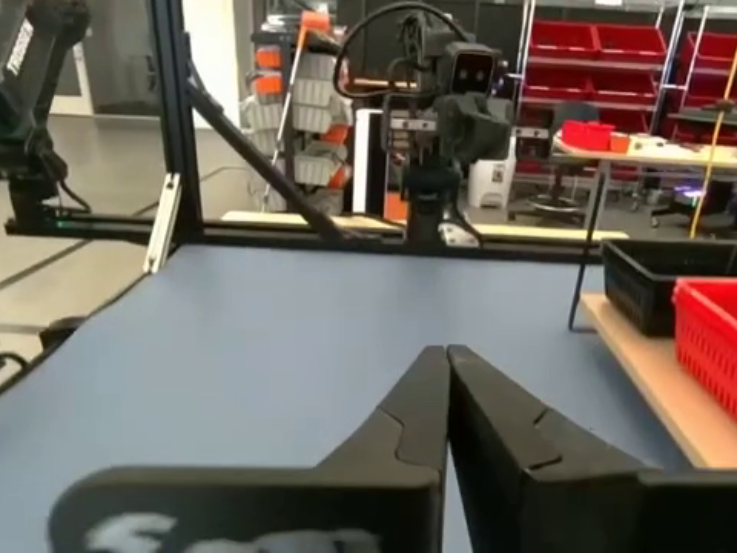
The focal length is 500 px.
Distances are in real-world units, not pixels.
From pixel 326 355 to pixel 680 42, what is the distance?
431.8 cm

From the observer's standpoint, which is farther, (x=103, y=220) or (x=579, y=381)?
(x=103, y=220)

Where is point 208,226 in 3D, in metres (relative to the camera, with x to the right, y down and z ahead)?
(-0.250, -0.078, 0.789)

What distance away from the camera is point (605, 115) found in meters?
3.527

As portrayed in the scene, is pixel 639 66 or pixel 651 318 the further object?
pixel 639 66

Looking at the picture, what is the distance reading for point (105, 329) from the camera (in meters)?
0.530

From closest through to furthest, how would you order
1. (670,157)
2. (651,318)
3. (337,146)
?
(651,318), (670,157), (337,146)

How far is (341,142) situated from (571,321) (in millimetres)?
2486

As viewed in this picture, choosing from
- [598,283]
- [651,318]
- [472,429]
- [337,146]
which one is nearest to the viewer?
[472,429]

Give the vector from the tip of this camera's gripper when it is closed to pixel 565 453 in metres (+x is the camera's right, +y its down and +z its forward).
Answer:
(0.008, 0.003, -0.050)

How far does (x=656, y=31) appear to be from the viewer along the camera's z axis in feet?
11.613

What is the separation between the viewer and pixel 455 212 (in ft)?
2.458

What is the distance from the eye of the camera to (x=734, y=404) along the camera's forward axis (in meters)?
0.328

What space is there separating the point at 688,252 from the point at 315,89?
2348 millimetres

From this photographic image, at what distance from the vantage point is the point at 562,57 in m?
3.530

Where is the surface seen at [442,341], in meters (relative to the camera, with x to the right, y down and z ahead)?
(0.079, 0.069, 0.522)

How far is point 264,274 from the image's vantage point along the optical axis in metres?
0.678

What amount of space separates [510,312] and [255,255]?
1.245ft

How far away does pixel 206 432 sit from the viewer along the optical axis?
0.386 m

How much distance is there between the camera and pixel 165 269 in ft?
2.247

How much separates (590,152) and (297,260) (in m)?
1.963

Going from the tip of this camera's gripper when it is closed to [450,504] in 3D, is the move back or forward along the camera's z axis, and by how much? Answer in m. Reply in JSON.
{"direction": "forward", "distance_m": 0.216}

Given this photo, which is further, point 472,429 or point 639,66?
point 639,66

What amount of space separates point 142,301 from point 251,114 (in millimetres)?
2200

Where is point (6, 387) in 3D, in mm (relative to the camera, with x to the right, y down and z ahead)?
(-303, 93, 428)

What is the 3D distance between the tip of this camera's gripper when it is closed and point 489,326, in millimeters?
467

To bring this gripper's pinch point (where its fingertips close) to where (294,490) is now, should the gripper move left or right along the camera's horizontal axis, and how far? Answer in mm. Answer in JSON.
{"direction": "left", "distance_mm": 21}
